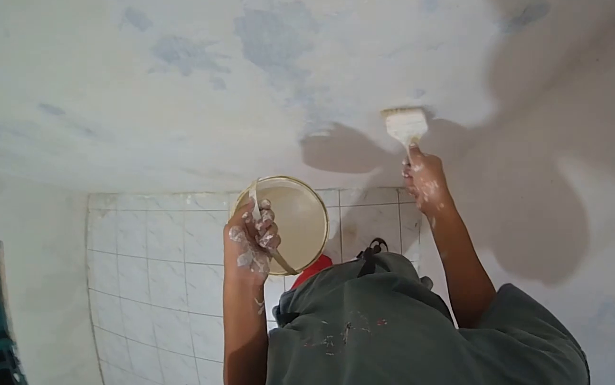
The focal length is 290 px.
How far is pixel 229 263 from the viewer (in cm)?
35.6

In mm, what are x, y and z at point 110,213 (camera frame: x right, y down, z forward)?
(-1445, 172, 1780)

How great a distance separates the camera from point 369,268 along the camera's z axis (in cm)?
48.3

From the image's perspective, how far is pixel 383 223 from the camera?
1449mm

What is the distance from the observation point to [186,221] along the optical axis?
5.391 feet

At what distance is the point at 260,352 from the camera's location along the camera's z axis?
0.37 metres

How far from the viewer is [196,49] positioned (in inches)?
12.77

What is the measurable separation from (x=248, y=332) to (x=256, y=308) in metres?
0.04

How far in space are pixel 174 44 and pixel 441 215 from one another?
438mm

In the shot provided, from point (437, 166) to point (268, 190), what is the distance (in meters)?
0.39

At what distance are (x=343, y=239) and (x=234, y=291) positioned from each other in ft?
3.83

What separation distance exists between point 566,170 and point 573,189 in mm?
36

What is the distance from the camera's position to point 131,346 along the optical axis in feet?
5.17

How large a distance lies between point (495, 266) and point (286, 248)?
0.51 meters

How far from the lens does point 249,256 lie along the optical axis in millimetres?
366

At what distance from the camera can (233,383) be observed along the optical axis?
1.143 feet

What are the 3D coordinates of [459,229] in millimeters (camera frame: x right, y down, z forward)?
(227, 59, 395)

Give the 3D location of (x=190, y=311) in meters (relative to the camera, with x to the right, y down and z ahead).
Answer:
(-0.722, 0.725, 1.576)
